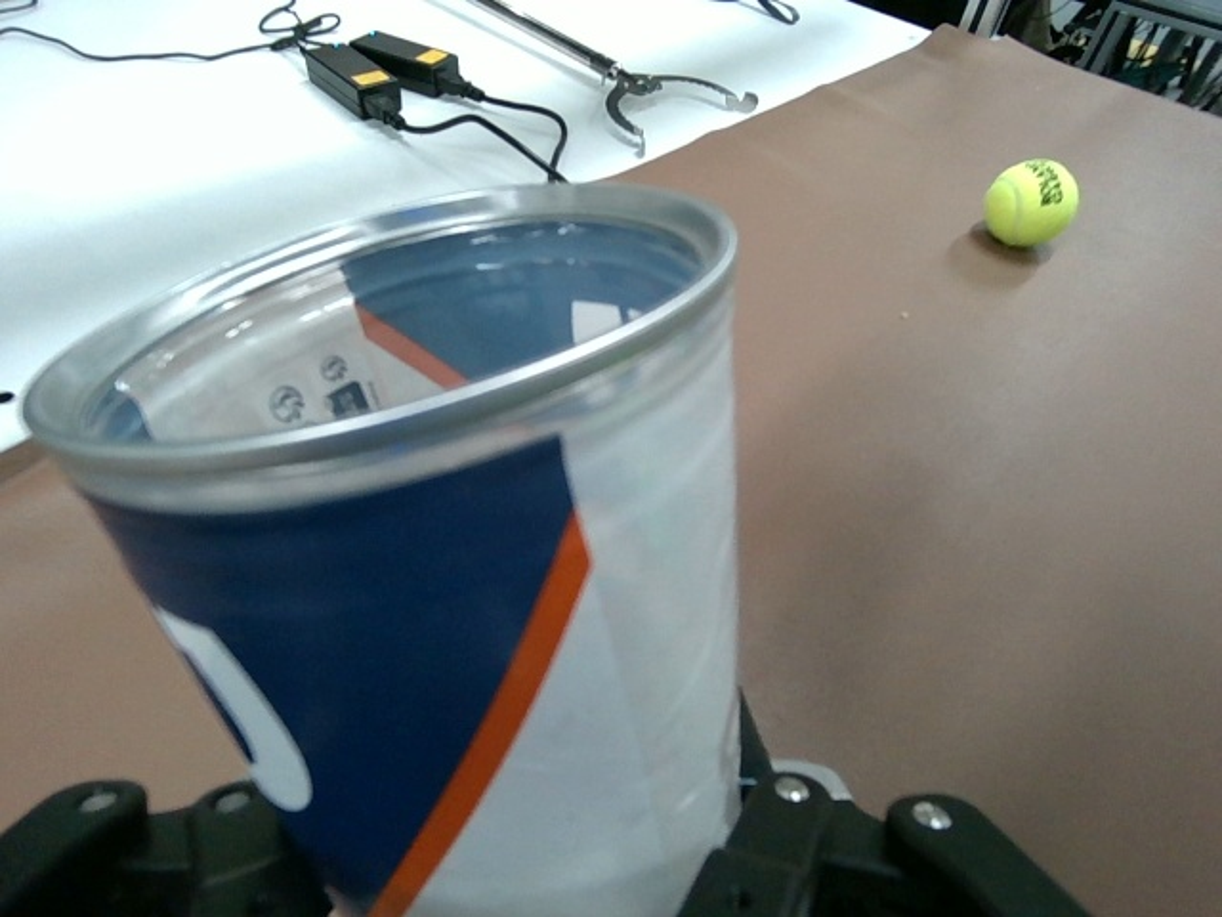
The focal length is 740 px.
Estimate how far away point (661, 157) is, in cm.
67.6
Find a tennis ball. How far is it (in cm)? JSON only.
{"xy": [1033, 195], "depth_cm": 58.5}
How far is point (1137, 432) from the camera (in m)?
0.481
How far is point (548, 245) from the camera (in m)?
0.134
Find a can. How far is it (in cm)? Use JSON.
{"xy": [405, 463], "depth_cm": 6.8}
